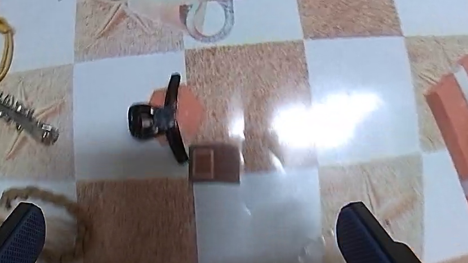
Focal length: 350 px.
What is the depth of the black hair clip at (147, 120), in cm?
18.2
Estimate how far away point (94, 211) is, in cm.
17.6
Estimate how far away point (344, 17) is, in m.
0.174
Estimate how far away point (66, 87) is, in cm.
18.9
